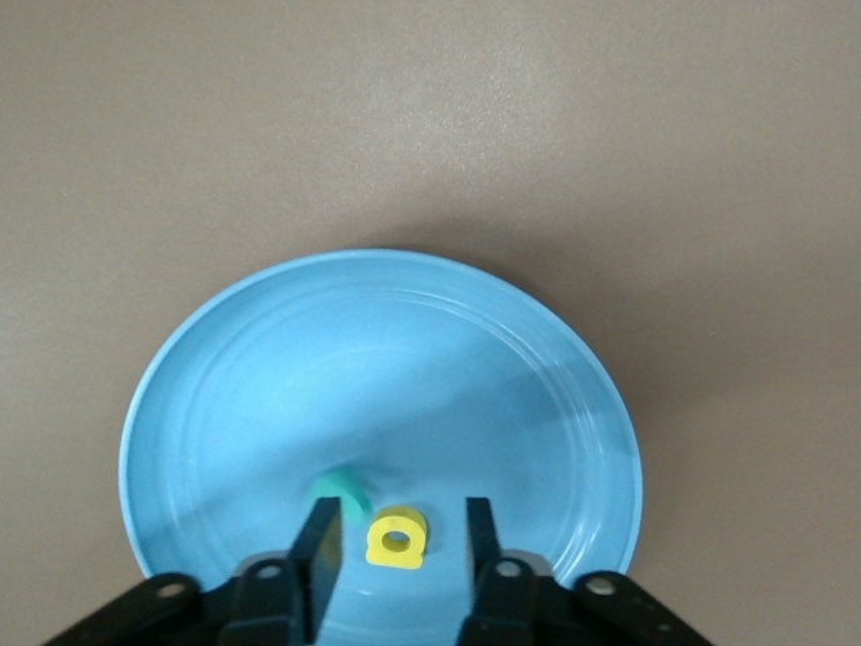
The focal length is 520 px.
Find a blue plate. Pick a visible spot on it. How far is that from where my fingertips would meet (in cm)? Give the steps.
Where the fingertips would meet: pixel (401, 526), depth ≈ 16.4 cm
Blue plate: pixel (401, 370), depth ≈ 20.4 cm
Forward = object depth - fingertip depth = 20.4 - 16.4 = 4.0 cm
Right of the fingertips ≈ -0.3 cm
Down from the fingertips ≈ -4.6 cm
Straight-line distance = √(forward² + right² + down²) = √(4.0² + (-0.3)² + (-4.6)²) = 6.1 cm
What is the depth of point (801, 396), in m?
0.21
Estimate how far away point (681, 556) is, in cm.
22.9
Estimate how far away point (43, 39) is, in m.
0.18
